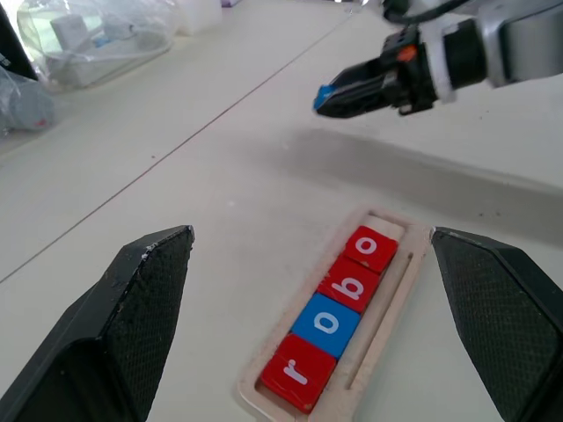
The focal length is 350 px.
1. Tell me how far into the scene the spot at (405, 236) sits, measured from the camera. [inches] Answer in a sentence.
I'd say 9.9 inches.
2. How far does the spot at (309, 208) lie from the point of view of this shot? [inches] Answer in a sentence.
That's 10.9 inches.
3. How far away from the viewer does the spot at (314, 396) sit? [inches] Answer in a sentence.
The camera is 6.7 inches from the spot at (314, 396).
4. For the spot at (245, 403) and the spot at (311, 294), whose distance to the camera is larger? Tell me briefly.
The spot at (311, 294).
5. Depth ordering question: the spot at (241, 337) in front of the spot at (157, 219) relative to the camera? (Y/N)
Y.
